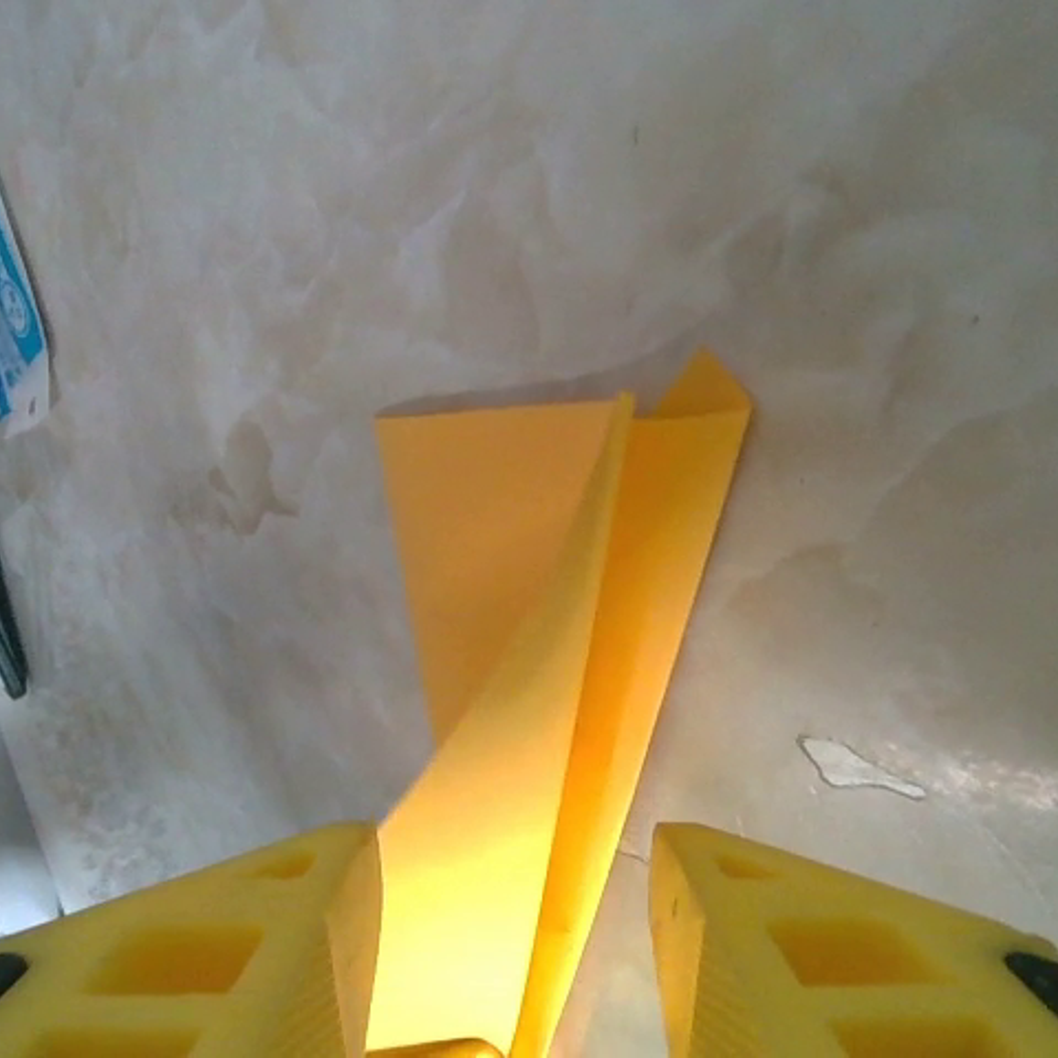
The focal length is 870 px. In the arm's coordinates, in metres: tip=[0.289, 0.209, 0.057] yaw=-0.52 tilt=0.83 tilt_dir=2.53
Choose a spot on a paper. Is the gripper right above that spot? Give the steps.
Paper: at (534, 576)
Spot straight below the gripper: (762, 701)
Offset right in the image ≈ -0.045 m
Offset up in the image ≈ 0.006 m
Image right, in the arm's axes = (cos(yaw), sin(yaw)) = (cos(-0.52), sin(-0.52)) = (0.868, -0.497)
Image up, in the arm's axes = (-sin(yaw), cos(yaw)) = (0.497, 0.868)
Move = offset right × image right + offset up × image up = -0.045 × (0.868, -0.497) + 0.006 × (0.497, 0.868) = (-0.036, 0.028) m
Target = tip + move = (0.289, 0.209) + (-0.036, 0.028) = (0.253, 0.237) m
Length of the move = √((-0.036)² + 0.028²) = 0.046 m
Lined up (within 0.02 m)? 0.046 ≥ 0.02, so no
